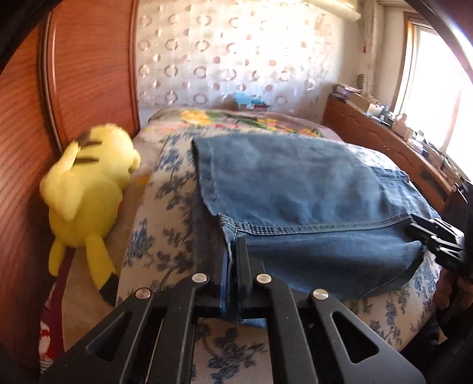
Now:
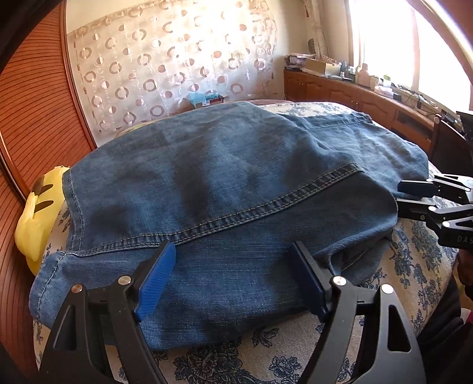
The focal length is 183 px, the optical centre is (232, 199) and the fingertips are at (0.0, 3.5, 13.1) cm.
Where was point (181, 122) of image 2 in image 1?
[308, 146]
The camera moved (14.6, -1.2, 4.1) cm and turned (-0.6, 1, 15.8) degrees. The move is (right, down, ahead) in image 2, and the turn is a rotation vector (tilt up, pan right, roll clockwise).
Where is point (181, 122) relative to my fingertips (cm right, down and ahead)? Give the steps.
In image 1: (308, 146)
Lens distortion: too large to triangulate
Depth by eye ≈ 20.7 cm
Right of the camera ≈ -6.3 cm
Down from the camera ≈ -9.6 cm
Offset = (right, down, depth) - fingertips = (-6.3, -9.6, 20.7) - (0.0, 3.5, 13.1) = (-6.3, -13.1, 7.6) cm
Between the fingers? no
